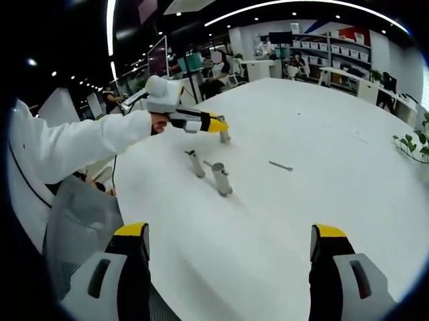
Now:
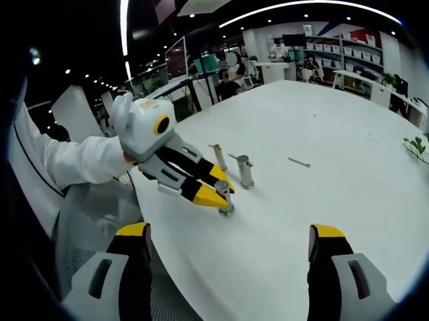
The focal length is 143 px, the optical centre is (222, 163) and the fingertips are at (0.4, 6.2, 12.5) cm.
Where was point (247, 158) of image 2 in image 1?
[223, 166]
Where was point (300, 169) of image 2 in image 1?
[282, 174]
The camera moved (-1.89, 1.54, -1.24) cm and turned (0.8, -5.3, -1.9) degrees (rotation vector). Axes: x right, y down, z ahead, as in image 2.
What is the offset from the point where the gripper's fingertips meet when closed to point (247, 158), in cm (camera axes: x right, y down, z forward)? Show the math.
In image 1: (223, 166)
Lens distortion: small
Without the rotation = (223, 166) rotated by (-0.8, 5.3, 1.9) degrees = (236, 168)
Parallax in x = 236 − 247 = -11 px
Pixels from centre = 236 − 222 = 14 px
Depth = (focal length × move right − pixels from centre × move ahead) / parallax = (143 × (-1.89) − 14 × (-1.24)) / (-11) = (-270.27 − (-17.36)) / (-11) = -252.91 / (-11) = 23.0 cm
Right of the camera = (x − centre x) × depth / focal length = (247 − 222) × 23.0 / 143 = 4.0 cm
Down from the camera = (y − centre y) × depth / focal length = (158 − 163) × 23.0 / 143 = -0.8 cm
From the fingertips = (right, down, depth) − fingertips = (4.0, -0.8, 23.0) − (0.4, 6.2, 12.5) = (3.6, -7.0, 10.5) cm
Between the fingers? no
